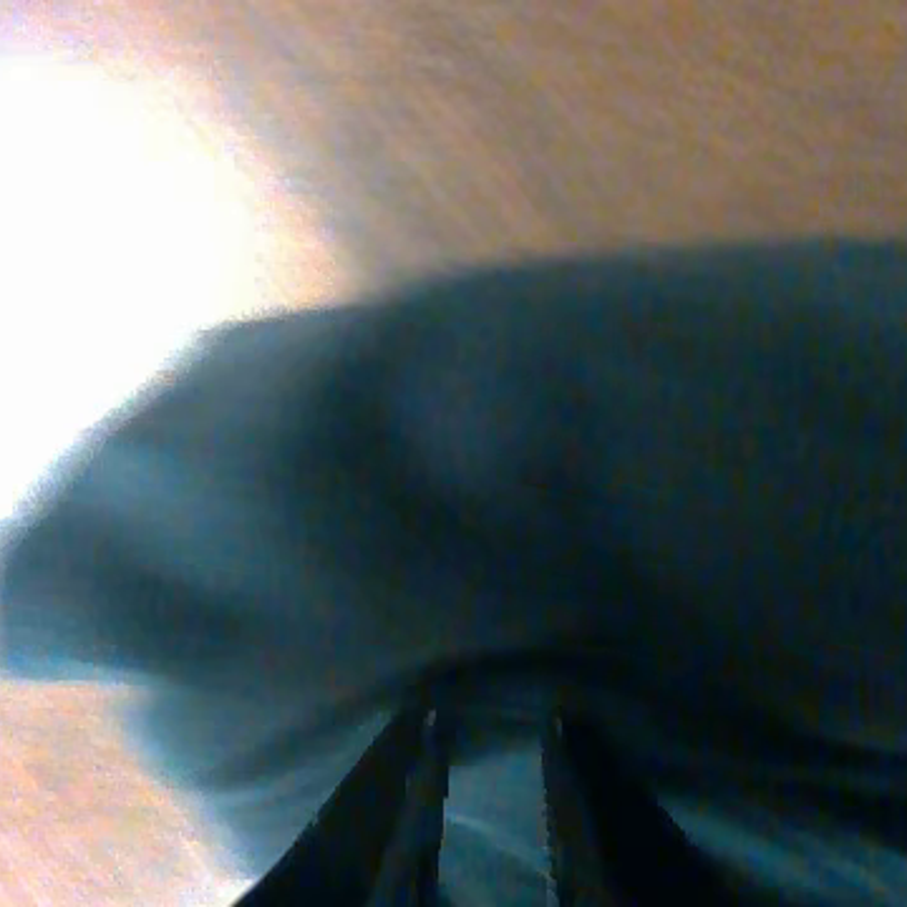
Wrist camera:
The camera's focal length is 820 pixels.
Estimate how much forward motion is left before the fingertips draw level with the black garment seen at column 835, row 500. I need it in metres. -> ~0.049 metres.
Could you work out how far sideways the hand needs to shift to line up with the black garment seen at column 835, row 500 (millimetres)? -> 58 millimetres to the right.
